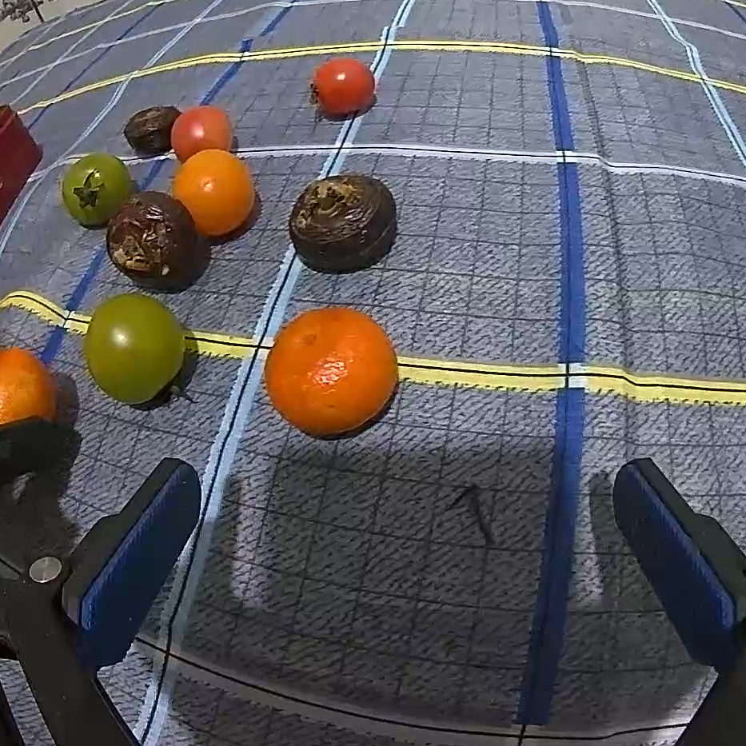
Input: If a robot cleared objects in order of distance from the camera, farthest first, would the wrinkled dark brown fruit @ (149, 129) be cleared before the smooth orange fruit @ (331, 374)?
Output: yes
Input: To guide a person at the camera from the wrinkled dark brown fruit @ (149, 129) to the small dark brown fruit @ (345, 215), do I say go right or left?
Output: right
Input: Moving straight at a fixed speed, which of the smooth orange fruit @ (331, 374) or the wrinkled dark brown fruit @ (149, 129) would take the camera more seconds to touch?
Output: the wrinkled dark brown fruit
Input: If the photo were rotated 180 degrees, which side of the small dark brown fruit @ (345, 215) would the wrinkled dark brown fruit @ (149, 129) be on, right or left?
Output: right
